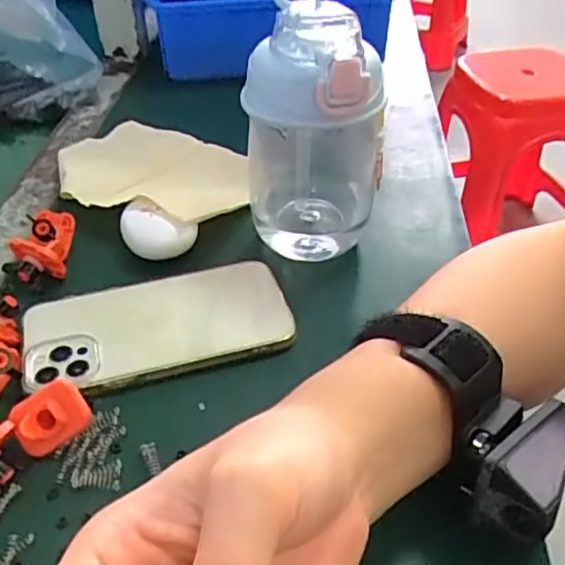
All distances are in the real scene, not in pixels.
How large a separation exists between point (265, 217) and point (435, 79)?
2.07 m

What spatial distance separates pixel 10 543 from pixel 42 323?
0.402 feet

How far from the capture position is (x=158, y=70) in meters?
0.65

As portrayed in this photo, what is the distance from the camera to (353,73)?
0.32 metres

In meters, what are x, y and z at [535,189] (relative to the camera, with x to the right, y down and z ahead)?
(0.695, -0.257, 1.741)

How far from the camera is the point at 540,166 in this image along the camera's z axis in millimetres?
1668

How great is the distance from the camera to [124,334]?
352 millimetres

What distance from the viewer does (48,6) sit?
478mm

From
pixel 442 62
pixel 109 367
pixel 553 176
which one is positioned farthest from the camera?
pixel 442 62

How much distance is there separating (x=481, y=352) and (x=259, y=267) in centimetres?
16.9

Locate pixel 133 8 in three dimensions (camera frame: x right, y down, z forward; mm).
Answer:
(-144, -265, 616)

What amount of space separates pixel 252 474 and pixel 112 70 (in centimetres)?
55.6

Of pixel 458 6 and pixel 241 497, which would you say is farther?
pixel 458 6

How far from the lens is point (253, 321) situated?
361 mm

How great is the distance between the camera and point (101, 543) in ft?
0.54

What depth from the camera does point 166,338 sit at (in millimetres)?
351

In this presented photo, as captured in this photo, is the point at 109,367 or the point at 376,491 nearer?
the point at 376,491

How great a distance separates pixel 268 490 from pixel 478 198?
4.318 ft

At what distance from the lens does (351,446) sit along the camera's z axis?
0.20m

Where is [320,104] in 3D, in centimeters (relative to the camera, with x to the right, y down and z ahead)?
(1.9, -9.2, 32.8)

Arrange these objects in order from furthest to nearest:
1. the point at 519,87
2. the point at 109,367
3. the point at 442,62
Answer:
1. the point at 442,62
2. the point at 519,87
3. the point at 109,367

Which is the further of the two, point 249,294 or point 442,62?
point 442,62
